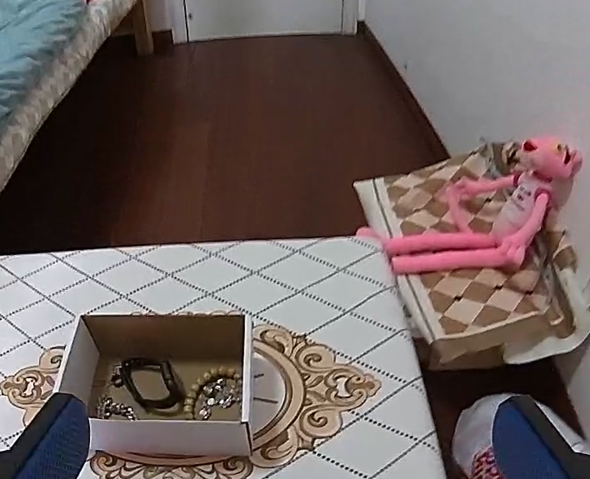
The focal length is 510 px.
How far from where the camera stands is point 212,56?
232.9 cm

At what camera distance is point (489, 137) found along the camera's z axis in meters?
1.223

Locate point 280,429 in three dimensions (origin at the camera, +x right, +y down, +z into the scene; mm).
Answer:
(-14, 185, 478)

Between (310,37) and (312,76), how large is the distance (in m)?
0.508

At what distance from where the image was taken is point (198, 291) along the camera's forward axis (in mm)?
615

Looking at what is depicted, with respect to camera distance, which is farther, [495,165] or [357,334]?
[495,165]

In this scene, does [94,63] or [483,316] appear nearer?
[483,316]

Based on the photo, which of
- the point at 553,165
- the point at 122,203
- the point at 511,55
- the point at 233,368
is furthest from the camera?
the point at 122,203

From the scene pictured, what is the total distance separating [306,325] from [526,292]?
55.5 cm

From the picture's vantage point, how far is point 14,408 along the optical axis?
0.481 metres

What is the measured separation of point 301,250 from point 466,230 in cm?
49.5

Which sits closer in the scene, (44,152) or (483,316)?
(483,316)

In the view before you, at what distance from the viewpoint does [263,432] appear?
475mm

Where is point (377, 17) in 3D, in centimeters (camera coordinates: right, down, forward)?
(38.6, -103.8, 222.0)

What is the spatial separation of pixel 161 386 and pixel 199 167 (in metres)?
1.178

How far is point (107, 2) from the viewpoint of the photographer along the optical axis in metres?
1.599

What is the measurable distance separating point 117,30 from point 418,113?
1628 mm

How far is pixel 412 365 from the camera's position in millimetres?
535

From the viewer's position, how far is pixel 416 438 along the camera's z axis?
467 millimetres

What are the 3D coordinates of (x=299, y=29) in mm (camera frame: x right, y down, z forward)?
(25, -1088, 2513)

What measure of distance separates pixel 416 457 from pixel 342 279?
24.6 centimetres

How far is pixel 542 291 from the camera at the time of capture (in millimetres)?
910

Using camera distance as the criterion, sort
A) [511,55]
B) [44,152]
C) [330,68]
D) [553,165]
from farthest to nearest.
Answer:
[330,68] → [44,152] → [511,55] → [553,165]
